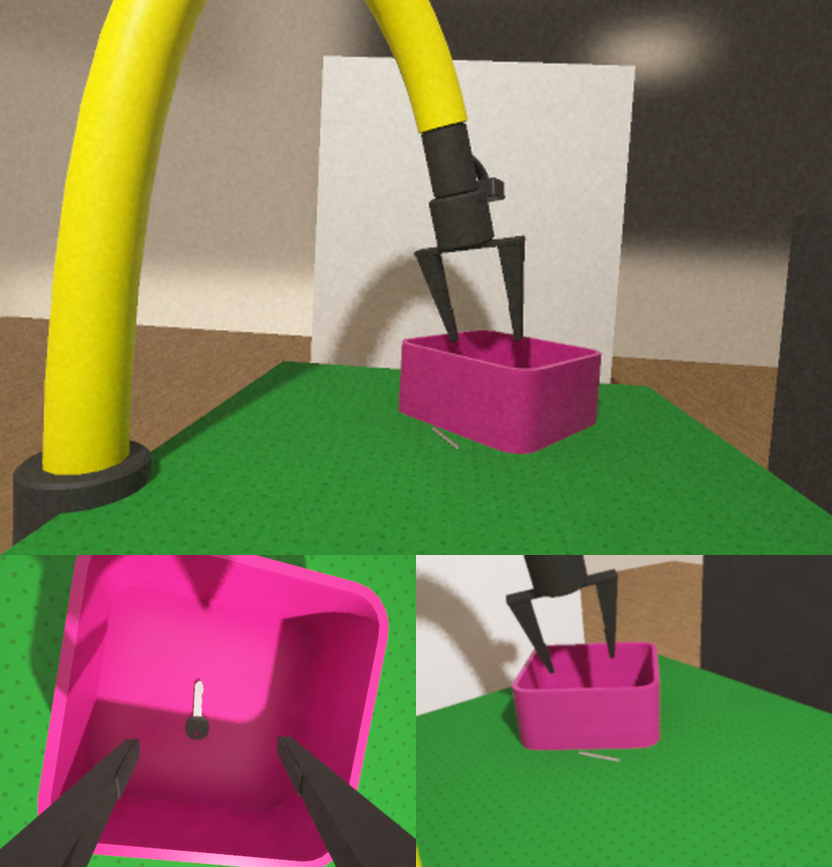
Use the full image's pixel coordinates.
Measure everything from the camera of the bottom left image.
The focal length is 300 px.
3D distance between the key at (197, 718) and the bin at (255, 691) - 2.2 inches
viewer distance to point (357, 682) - 7.9 inches
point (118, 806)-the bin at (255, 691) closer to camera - point (118, 806)
